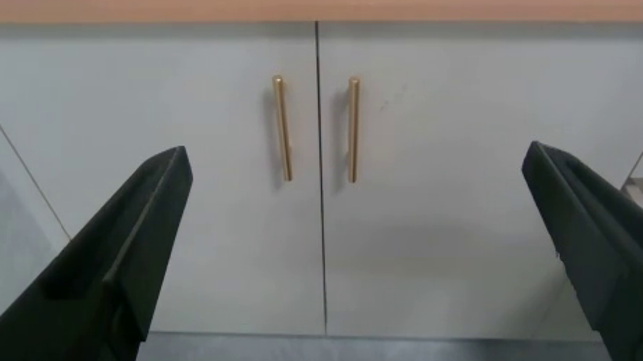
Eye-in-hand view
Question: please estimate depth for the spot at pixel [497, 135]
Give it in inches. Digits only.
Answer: 22.4

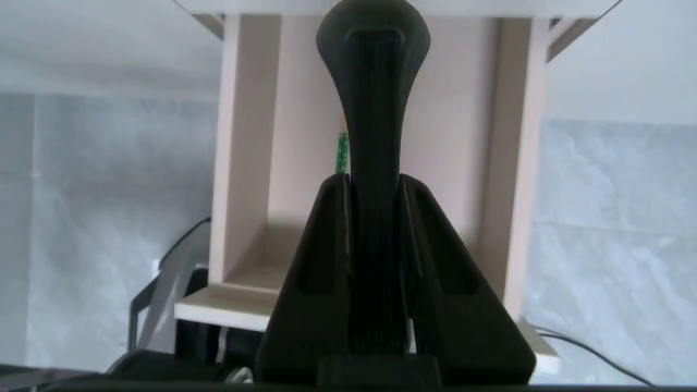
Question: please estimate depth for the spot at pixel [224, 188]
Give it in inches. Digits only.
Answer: 15.5

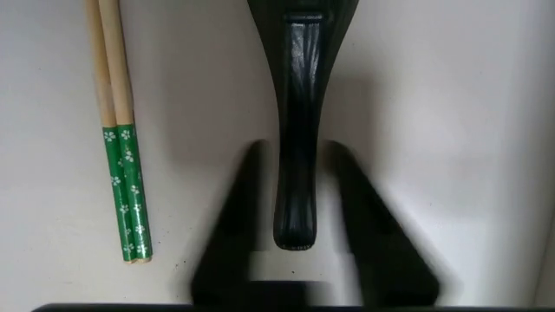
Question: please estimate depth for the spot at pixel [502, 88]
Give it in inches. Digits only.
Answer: 4.6

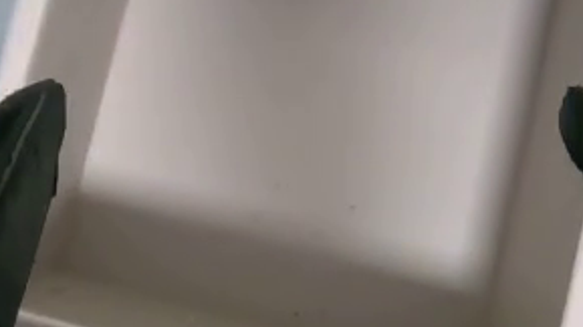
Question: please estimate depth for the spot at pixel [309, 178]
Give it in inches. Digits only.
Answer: 19.1

